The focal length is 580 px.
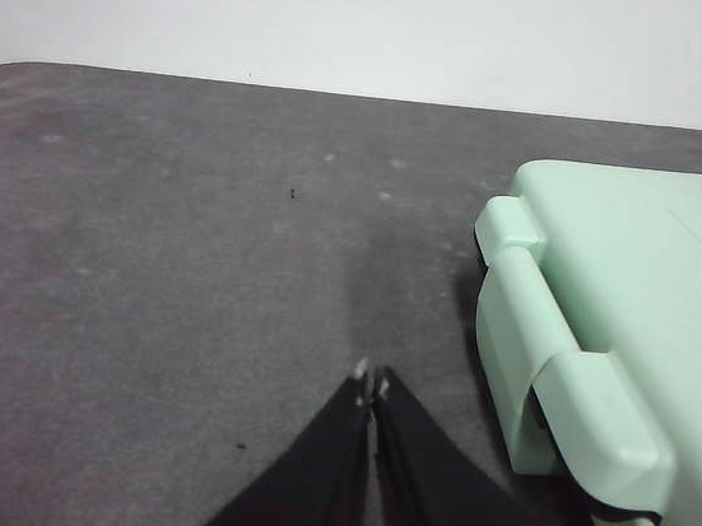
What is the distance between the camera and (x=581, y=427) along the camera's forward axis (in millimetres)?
185

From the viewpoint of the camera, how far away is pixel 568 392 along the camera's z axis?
19.7 centimetres

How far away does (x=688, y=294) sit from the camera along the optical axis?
23.1cm

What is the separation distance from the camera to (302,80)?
0.690 meters

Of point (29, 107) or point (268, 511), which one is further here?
point (29, 107)

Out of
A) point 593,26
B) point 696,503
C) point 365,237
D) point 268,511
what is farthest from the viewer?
point 593,26

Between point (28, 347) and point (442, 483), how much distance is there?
28.0cm

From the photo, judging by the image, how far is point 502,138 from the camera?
0.619 metres

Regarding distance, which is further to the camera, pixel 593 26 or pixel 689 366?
pixel 593 26

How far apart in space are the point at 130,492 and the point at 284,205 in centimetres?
25.0

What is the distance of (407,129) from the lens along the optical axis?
61.3cm

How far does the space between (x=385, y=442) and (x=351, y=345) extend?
0.710ft

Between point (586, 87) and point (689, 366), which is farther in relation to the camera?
point (586, 87)

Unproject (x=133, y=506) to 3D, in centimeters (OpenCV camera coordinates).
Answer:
(-8.5, 9.5, 23.2)

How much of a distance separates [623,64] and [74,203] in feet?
2.028

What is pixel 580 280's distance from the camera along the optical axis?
0.799 feet

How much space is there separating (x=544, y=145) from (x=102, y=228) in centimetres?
44.5

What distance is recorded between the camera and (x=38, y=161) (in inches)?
18.42

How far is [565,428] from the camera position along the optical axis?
0.631 ft

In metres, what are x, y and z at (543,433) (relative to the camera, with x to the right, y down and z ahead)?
(0.078, 0.069, 0.235)

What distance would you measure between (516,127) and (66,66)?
0.519 metres

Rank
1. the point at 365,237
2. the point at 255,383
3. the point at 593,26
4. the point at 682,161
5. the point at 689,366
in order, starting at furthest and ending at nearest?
the point at 593,26 > the point at 682,161 > the point at 365,237 > the point at 255,383 > the point at 689,366

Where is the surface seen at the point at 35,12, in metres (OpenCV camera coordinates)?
(-0.346, -0.276, 0.643)
